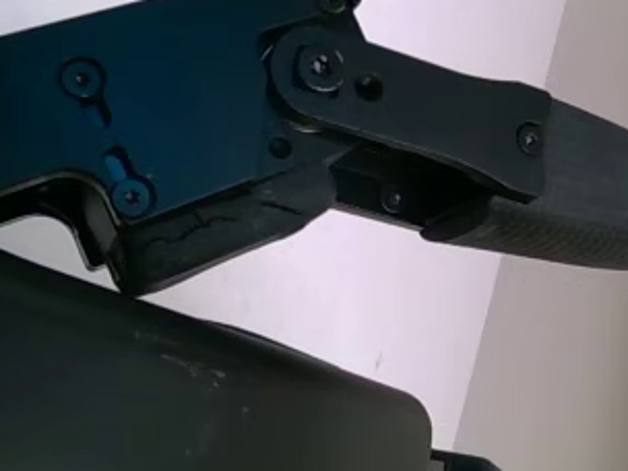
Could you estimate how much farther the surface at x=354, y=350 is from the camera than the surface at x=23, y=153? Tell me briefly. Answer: Looks like 434 mm.
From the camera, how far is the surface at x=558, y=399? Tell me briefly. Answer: About 745 mm.
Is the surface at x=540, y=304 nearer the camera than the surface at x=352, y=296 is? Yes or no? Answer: No
